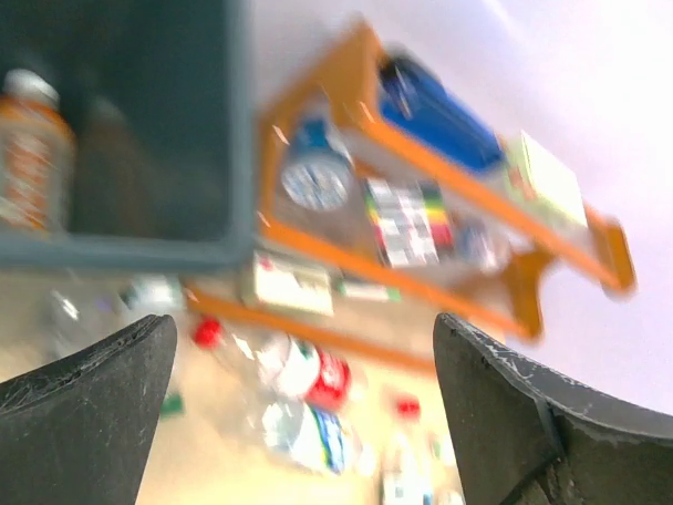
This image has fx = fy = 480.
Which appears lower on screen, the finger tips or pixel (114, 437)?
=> pixel (114, 437)
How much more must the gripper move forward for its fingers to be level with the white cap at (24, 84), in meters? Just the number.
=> 0.289
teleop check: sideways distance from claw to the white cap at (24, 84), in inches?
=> left 9.9
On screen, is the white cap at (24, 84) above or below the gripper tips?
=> above
